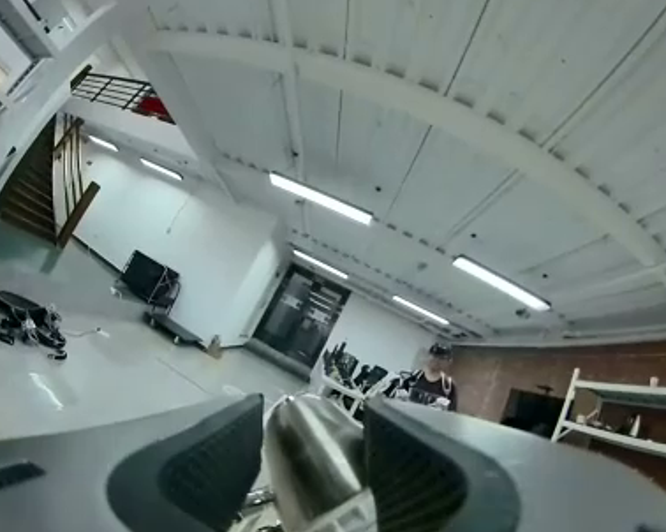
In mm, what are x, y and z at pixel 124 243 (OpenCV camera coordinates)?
(-4230, -464, 4495)

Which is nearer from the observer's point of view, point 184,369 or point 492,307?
point 184,369

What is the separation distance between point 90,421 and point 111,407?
307 millimetres

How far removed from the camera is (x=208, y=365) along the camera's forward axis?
3.674 metres

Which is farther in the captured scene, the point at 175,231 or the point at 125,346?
the point at 175,231

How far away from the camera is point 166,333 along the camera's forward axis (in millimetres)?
3881

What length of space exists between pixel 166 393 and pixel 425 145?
3.332 metres

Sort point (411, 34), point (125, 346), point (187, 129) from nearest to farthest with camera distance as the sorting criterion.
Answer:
point (411, 34) < point (125, 346) < point (187, 129)

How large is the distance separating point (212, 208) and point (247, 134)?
2.193m

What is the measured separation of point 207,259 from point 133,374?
2702mm

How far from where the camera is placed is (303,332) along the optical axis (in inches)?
220.53

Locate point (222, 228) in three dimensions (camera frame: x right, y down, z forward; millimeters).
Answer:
(-2045, -713, 4670)

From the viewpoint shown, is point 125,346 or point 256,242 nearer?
point 125,346

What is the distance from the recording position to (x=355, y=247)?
16.002 ft

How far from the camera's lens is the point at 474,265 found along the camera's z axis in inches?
102.02

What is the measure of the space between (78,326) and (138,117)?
412.8cm

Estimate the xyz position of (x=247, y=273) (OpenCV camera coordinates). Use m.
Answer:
(-1.513, 0.141, 4.549)

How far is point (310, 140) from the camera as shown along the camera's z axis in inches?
103.89

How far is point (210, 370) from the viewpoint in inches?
138.31

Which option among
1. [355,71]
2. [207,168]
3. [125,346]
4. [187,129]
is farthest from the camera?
[207,168]

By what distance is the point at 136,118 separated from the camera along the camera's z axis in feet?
13.029

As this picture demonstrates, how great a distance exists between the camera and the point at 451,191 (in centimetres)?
240.1

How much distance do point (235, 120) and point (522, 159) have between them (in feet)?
9.672
